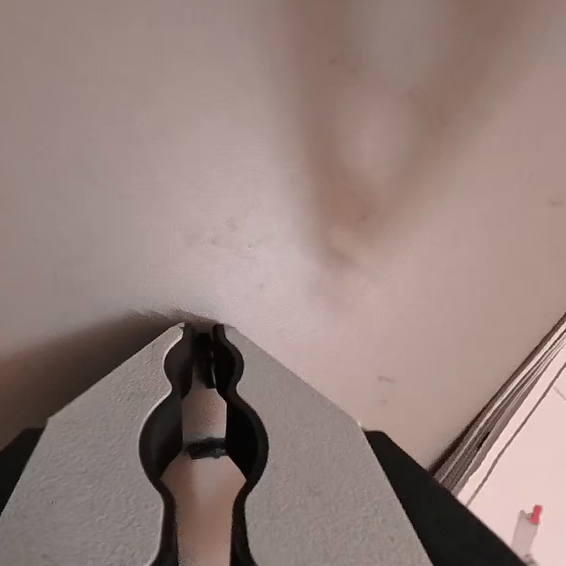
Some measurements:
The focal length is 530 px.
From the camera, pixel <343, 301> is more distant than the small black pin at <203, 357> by 1.4 in.
